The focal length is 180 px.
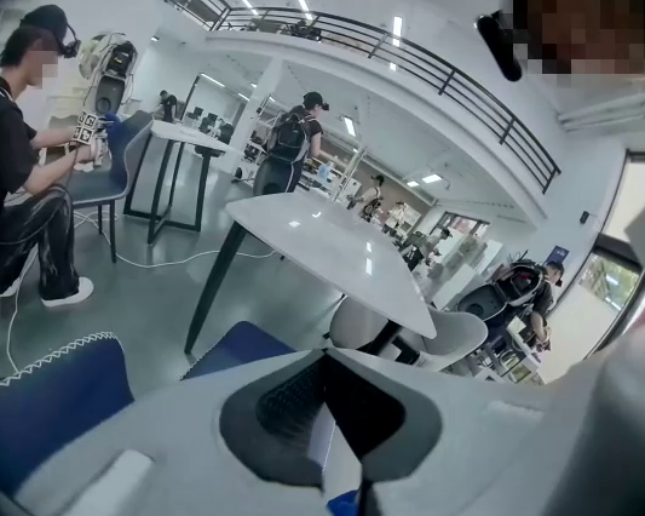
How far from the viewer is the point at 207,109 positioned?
3.602m

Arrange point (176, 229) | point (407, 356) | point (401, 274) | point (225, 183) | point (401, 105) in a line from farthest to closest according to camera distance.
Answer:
point (225, 183)
point (401, 105)
point (176, 229)
point (401, 274)
point (407, 356)

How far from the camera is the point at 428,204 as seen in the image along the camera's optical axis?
4.398 metres

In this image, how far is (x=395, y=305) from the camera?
0.422m

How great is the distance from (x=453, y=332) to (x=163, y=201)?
94.44 inches

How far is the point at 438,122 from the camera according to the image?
6.920 ft

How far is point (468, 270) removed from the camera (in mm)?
2819

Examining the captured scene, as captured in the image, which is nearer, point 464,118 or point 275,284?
point 275,284

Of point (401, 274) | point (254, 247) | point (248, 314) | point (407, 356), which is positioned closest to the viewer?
point (407, 356)

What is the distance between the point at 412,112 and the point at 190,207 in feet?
10.684

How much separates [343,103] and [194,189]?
3.565 metres

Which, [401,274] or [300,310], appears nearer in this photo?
[401,274]

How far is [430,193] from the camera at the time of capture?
14.567ft

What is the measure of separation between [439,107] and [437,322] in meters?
3.078

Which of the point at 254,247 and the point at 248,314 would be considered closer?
the point at 248,314

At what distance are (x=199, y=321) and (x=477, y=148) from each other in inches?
149.10

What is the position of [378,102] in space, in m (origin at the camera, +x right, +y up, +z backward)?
(0.945, 2.691, -2.506)

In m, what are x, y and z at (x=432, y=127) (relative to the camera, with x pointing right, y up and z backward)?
(1.686, 2.017, -2.196)

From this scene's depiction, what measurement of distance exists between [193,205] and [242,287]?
127.0cm

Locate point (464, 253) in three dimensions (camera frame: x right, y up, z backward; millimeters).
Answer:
(2979, 94, -3258)

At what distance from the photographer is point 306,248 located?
42.5 centimetres

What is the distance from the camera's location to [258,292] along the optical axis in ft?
4.100

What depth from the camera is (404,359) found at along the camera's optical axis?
20.38 inches
